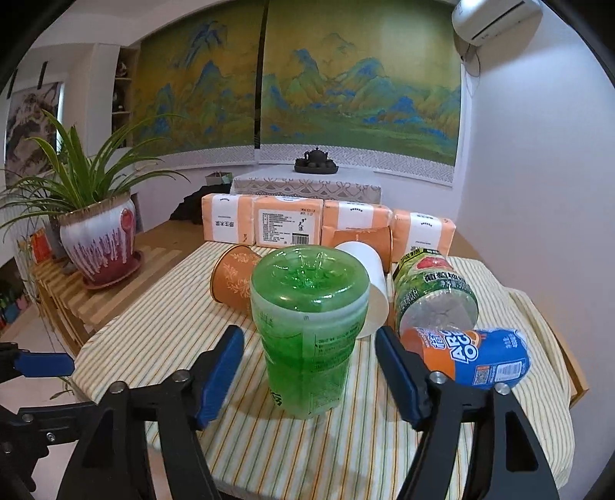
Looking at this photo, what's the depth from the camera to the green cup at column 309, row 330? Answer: approx. 10.5 centimeters
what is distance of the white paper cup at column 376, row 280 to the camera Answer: approx. 21.6 centimeters
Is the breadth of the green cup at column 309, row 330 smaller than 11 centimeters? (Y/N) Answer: Y
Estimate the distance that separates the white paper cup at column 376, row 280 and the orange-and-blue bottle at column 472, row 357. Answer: approx. 11.3 centimeters
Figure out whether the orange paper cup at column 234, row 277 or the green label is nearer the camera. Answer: the green label
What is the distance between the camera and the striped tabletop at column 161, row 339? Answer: approx. 21.4 centimeters
